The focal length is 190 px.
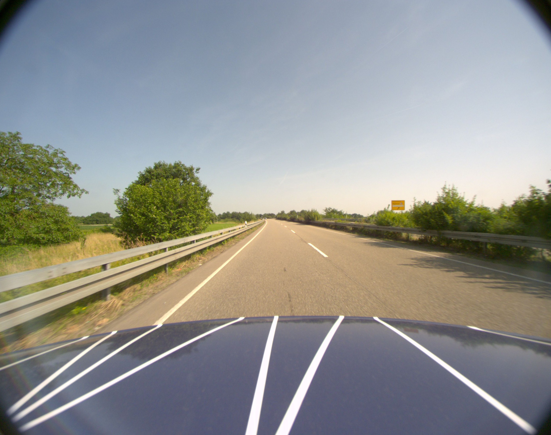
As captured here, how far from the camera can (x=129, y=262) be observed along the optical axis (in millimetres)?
4212

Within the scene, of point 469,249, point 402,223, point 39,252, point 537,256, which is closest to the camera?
point 537,256

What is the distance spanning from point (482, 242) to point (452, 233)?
1.05m

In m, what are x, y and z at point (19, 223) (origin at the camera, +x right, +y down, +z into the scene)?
(-28.82, 0.48, 21.67)

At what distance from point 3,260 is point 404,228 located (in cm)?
2852

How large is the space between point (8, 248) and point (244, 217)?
4485 centimetres

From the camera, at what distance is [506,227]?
6267 mm

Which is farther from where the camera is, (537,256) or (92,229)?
(92,229)

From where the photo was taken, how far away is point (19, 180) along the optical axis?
20.1 m

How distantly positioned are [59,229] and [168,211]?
23.0m

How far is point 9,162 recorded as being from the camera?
1953 cm

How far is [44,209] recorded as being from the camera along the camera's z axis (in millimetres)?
20132

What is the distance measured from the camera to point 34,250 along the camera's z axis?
60.2 ft

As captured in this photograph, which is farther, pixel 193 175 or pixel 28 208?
pixel 193 175

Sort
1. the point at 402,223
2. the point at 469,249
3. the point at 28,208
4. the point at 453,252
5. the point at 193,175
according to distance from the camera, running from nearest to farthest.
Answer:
the point at 469,249 → the point at 453,252 → the point at 402,223 → the point at 28,208 → the point at 193,175

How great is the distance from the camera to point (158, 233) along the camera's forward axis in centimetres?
959

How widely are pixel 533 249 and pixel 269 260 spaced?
306 inches

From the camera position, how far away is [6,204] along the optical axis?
57.0 ft

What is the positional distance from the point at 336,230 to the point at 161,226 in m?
17.5

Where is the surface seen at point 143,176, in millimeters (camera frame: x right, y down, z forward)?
(-26909, -8714, 39037)

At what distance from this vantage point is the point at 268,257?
823cm

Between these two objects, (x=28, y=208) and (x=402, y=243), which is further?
(x=28, y=208)

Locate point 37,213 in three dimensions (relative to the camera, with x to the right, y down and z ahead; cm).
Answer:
(-2725, -74, 2203)
